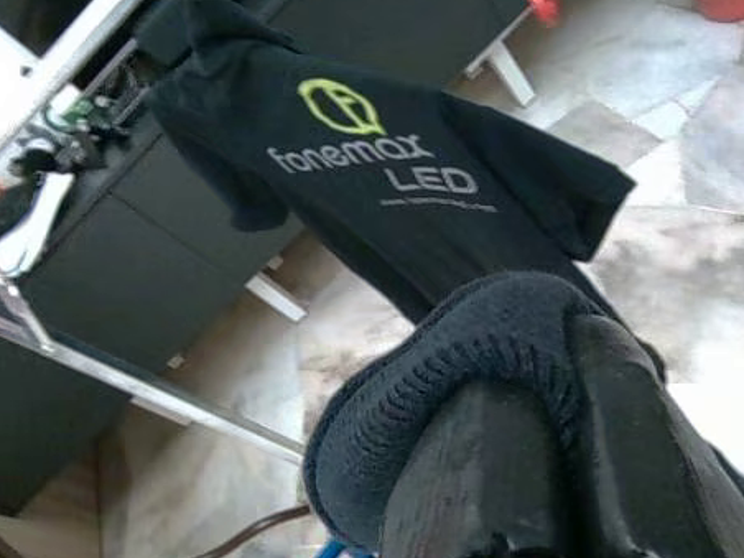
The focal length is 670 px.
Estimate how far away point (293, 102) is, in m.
0.591
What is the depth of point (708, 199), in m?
1.137
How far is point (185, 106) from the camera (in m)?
0.654
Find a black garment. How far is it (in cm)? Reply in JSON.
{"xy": [432, 193], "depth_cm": 61.7}
